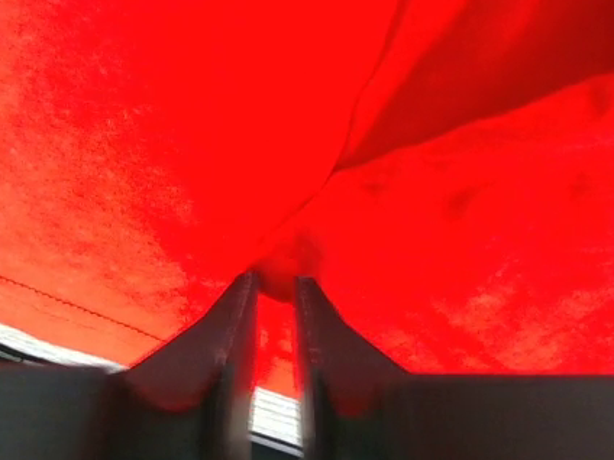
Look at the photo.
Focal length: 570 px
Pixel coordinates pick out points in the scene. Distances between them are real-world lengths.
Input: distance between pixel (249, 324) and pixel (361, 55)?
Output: Roughly 6.3 centimetres in a straight line.
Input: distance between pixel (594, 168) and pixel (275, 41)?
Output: Roughly 7.8 centimetres in a straight line.
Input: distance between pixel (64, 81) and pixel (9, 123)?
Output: Roughly 2.1 centimetres in a straight line.
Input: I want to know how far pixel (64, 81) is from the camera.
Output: Its depth is about 13.2 centimetres.
